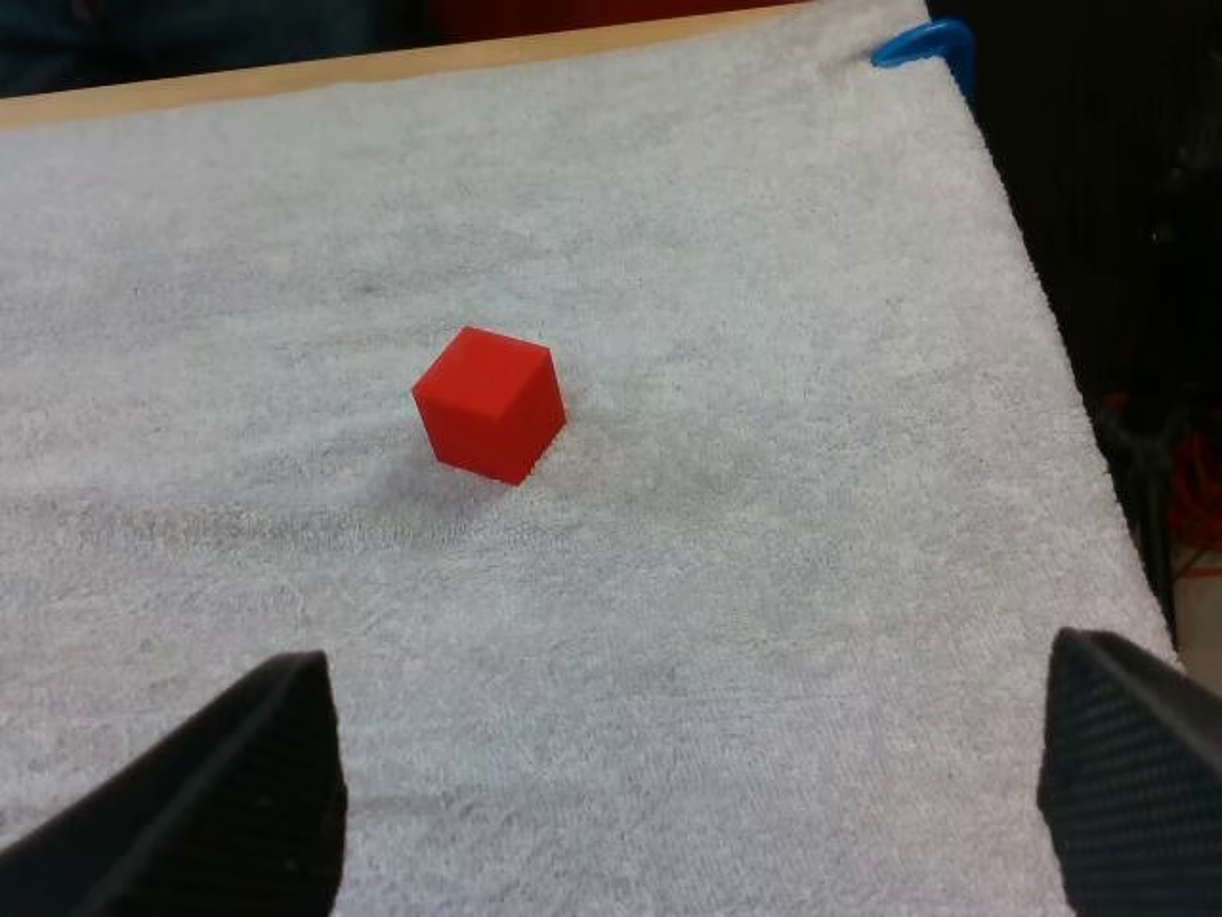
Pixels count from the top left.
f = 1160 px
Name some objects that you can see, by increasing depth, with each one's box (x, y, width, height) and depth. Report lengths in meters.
- white towel: [0, 0, 1169, 917]; 0.415 m
- red cube: [412, 327, 153, 158]; 0.421 m
- blue plastic clamp: [871, 17, 105, 88]; 0.612 m

